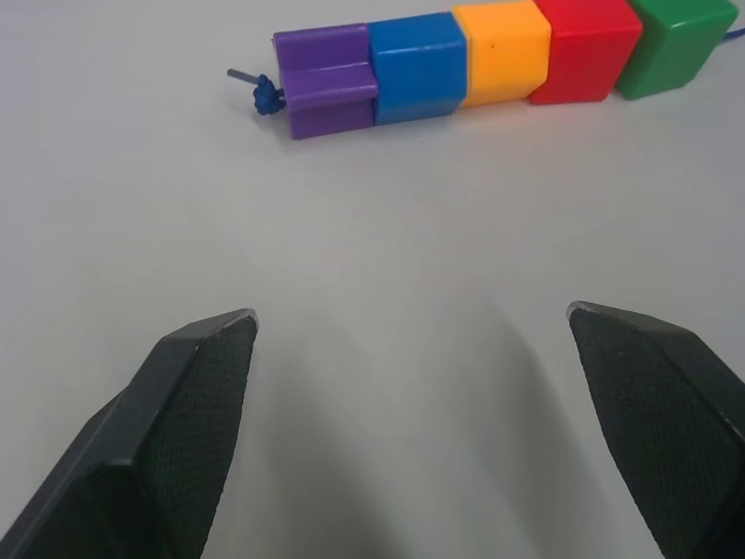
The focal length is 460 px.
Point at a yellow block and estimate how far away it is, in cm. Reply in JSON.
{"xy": [508, 34], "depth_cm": 15.7}
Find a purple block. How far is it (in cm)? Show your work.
Position in the image: (330, 84)
Endpoints: (283, 87), (371, 71)
Size in pixels = √((371 − 283)² + (87 − 71)²) = 89 px
Physical size ≈ 3.1 cm
Distance = focal length × physical size / size in pixels = 460 × 3.1 / 89 = 16.0 cm
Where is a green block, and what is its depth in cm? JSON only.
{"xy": [683, 29], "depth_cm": 16.2}
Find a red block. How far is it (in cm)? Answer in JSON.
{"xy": [596, 34], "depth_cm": 15.8}
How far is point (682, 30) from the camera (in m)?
0.162
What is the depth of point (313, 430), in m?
0.120
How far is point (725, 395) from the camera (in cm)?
6.2
